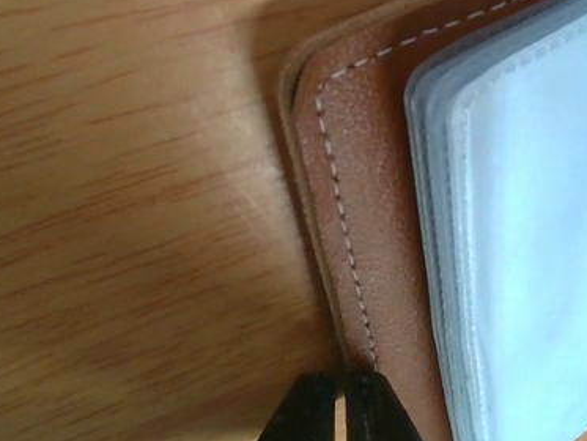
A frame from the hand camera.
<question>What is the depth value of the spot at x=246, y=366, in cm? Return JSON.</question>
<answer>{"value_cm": 8.8}</answer>
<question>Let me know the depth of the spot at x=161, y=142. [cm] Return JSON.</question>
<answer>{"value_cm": 6.4}</answer>
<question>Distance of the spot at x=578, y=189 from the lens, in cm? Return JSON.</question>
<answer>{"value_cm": 8.2}</answer>
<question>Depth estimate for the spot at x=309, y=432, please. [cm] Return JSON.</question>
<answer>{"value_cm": 7.6}</answer>
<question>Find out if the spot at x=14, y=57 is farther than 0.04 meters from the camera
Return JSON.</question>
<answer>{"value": true}</answer>
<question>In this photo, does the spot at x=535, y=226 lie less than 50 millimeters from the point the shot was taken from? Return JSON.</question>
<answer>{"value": false}</answer>
